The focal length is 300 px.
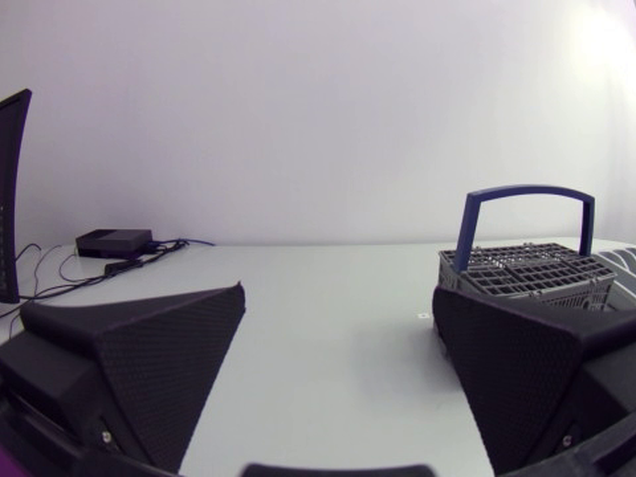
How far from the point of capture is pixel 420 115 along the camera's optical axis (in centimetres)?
71.4

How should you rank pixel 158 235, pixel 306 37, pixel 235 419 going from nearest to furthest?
pixel 235 419, pixel 306 37, pixel 158 235

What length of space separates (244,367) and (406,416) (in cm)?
19.9

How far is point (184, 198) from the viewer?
81.2 cm

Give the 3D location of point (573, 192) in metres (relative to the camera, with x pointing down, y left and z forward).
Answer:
(-0.050, -0.311, 0.266)

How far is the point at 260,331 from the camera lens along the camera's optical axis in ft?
1.38

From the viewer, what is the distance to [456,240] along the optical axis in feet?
2.66

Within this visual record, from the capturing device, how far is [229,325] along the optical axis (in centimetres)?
9.6

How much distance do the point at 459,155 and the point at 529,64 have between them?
409 mm

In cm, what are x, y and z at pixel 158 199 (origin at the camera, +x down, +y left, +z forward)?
(-11.0, 48.8, 81.8)

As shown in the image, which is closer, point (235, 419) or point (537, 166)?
point (235, 419)

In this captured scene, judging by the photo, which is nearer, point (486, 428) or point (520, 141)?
point (486, 428)

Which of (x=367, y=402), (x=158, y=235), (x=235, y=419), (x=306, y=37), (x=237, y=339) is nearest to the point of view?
(x=235, y=419)

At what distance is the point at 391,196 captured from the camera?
78.3 centimetres

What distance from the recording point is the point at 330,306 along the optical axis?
1.612 feet

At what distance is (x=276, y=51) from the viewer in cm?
67.9

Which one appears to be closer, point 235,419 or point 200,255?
point 235,419

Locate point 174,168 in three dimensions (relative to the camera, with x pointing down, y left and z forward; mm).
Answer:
(-194, 422, 788)

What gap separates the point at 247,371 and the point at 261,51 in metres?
0.75

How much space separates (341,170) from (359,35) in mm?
377

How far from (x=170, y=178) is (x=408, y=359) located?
30.76 inches

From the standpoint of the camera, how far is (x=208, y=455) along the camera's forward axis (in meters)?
0.21

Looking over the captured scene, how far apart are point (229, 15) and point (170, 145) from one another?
1.356 feet
